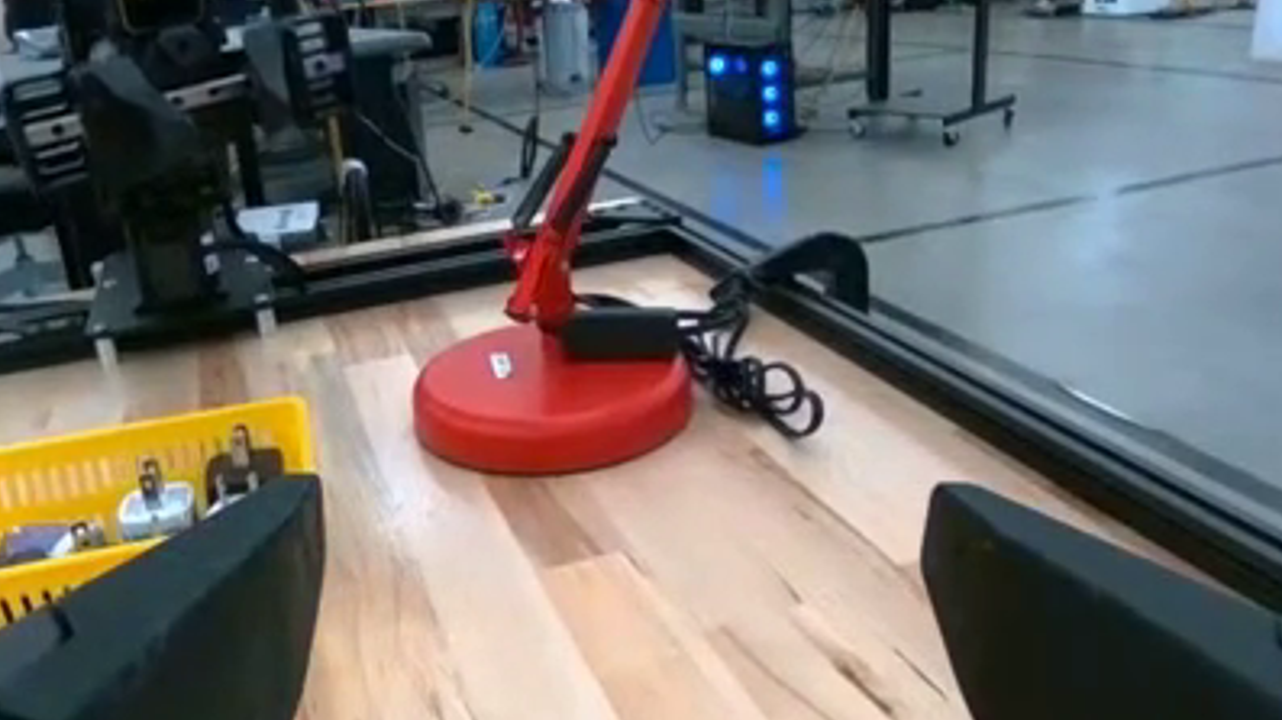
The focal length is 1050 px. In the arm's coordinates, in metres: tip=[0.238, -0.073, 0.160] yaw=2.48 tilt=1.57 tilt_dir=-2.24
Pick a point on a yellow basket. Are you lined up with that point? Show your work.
Yellow basket: at (46, 482)
Going straight down, the gripper lands: below the picture
Error right in the picture ≈ -0.233 m
Error up in the picture ≈ 0.313 m
Picture right, in the arm's axes = (cos(yaw), sin(yaw)) = (cos(2.48), sin(2.48)) = (-0.789, 0.614)
Picture up, in the arm's axes = (-sin(yaw), cos(yaw)) = (-0.614, -0.789)
Move = error right × picture right + error up × picture up = -0.233 × (-0.789, 0.614) + 0.313 × (-0.614, -0.789) = (-0.008, -0.390) m
Target = tip + move = (0.238, -0.073) + (-0.008, -0.390) = (0.230, -0.463) m
Length of the move = √((-0.008)² + (-0.390)²) = 0.390 m
Lined up (within 0.02 m)? 0.390 ≥ 0.02, so no
